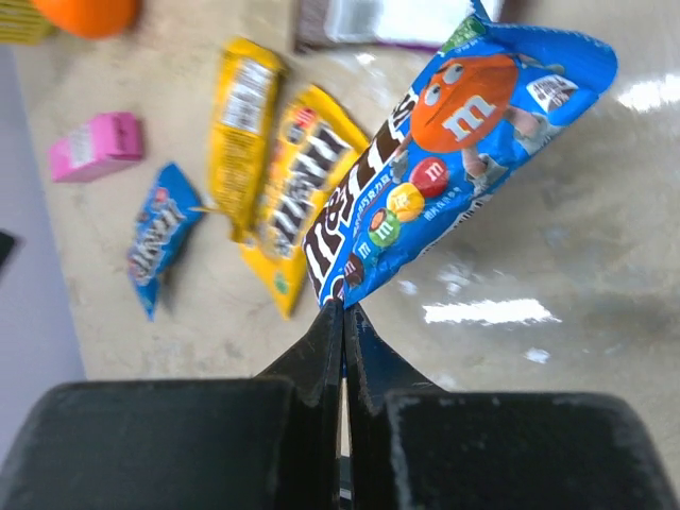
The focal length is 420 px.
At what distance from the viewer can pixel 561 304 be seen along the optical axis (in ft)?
0.57

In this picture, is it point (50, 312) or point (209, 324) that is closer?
point (209, 324)

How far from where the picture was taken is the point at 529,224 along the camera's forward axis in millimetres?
176

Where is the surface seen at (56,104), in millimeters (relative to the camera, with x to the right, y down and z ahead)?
(-357, -192, 505)

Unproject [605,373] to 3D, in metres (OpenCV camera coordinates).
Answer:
(0.104, 0.045, 0.167)

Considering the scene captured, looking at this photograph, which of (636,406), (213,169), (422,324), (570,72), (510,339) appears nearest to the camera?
(570,72)

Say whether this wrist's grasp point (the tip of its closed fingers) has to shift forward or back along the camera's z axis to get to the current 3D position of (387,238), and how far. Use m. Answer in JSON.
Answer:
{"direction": "back", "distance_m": 0.030}

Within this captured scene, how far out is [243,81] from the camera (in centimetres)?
24.3

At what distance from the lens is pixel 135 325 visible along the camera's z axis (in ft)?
1.51

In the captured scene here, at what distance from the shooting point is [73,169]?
0.41 m

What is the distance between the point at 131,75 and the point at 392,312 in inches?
12.96

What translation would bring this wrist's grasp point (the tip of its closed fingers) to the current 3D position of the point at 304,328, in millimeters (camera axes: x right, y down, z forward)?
(-28, 27, 130)

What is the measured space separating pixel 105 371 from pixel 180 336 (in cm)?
23.2

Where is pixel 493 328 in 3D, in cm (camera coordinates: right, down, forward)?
(6.7, 3.1, 19.4)

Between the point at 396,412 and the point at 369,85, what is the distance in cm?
21.0

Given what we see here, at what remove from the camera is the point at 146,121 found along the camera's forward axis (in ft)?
1.22

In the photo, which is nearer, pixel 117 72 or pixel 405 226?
pixel 405 226

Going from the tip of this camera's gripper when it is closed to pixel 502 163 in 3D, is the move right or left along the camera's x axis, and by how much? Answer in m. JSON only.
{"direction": "right", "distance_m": 0.038}

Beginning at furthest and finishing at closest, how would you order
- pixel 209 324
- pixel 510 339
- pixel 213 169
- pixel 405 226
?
pixel 209 324 > pixel 213 169 > pixel 510 339 > pixel 405 226

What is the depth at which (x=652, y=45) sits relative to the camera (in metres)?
0.14

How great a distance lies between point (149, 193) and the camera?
0.39 meters

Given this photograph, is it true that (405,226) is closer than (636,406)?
Yes

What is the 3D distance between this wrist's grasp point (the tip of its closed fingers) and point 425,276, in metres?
0.08

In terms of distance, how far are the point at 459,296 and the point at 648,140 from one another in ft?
0.32

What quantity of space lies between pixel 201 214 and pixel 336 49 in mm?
170

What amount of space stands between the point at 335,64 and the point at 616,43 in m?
0.13

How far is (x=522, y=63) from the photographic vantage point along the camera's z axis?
3.77 inches
